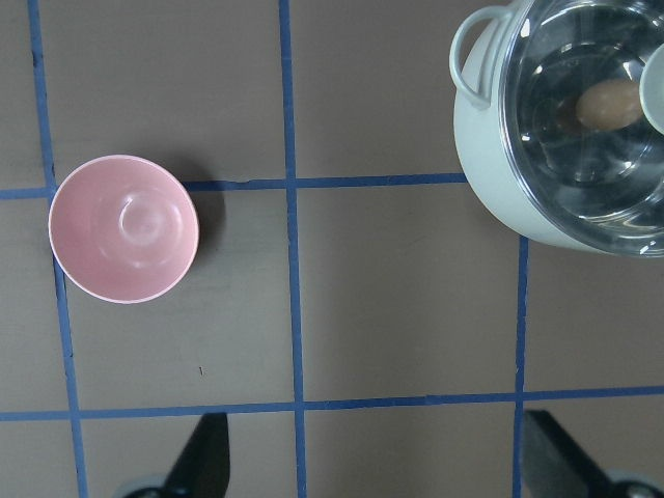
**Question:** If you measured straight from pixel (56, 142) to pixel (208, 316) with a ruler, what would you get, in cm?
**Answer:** 22.8 cm

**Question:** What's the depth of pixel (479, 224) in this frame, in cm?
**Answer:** 49.3 cm

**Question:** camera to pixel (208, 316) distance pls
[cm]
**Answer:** 49.9 cm

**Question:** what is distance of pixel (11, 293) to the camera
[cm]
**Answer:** 49.1 cm

